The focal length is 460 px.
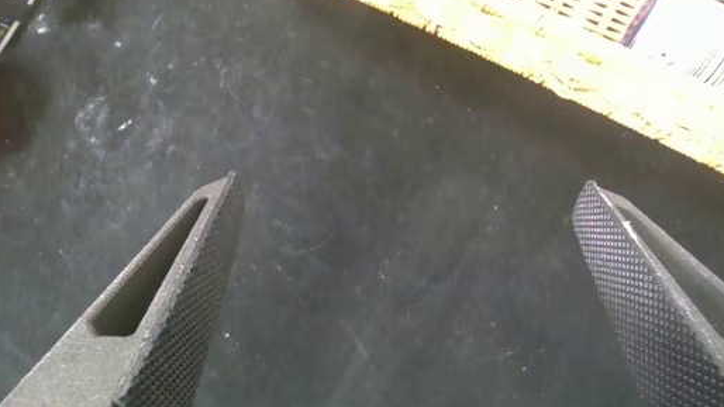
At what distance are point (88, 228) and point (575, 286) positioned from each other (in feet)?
1.034

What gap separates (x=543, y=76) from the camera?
25.1cm

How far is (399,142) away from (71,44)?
9.75 inches

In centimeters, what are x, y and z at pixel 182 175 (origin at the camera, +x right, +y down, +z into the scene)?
(-11.8, -1.8, 30.6)

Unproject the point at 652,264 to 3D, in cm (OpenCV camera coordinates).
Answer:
(6.1, 1.3, 9.3)

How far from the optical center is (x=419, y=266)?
0.883 feet

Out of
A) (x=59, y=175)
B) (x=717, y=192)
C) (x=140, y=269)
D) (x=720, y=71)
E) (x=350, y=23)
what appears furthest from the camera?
(x=59, y=175)

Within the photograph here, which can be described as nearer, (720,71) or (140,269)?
(140,269)

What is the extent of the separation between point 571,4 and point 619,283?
0.688 feet

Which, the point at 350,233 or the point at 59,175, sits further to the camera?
the point at 59,175

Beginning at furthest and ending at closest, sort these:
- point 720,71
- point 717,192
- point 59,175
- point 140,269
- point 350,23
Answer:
point 59,175 > point 350,23 > point 717,192 > point 720,71 > point 140,269

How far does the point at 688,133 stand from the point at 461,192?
0.382 ft

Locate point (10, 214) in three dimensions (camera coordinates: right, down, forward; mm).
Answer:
(-249, 8, 328)

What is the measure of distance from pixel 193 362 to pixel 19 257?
0.304 m

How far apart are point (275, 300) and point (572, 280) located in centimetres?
17.6

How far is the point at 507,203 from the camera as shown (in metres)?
0.262

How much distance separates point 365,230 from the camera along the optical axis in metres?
0.278

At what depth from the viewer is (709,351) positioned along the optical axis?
7.5cm

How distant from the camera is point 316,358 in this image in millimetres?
277

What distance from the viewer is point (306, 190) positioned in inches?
11.33

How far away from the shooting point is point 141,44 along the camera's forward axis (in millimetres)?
321

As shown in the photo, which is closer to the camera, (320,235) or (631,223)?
(631,223)

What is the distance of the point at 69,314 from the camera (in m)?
0.313
